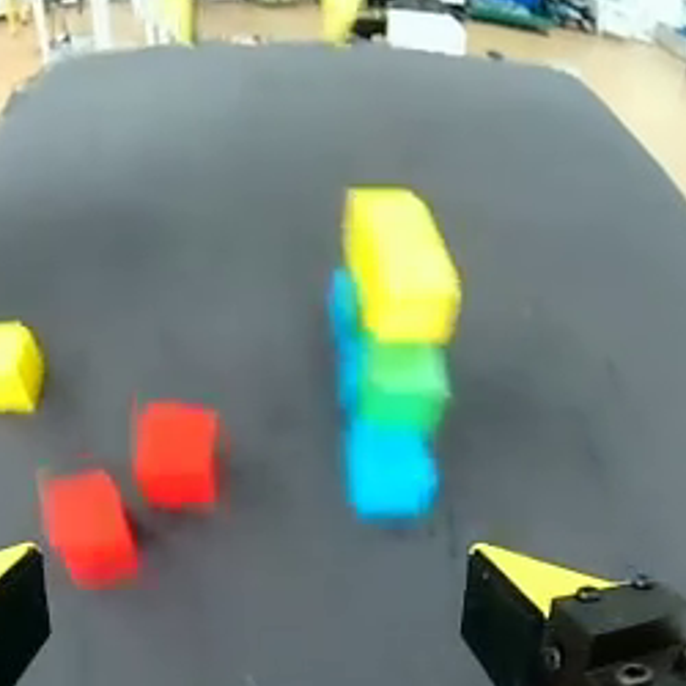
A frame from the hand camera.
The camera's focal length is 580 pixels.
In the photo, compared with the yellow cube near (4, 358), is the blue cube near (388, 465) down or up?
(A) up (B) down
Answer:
B
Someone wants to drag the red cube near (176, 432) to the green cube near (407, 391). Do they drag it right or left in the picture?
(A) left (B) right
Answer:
B
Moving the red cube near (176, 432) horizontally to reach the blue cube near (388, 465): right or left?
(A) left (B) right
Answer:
B
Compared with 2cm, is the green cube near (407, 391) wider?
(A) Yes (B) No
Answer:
A
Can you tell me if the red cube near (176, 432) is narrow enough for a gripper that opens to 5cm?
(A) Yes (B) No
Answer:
A
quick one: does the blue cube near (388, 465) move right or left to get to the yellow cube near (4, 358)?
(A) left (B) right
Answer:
A
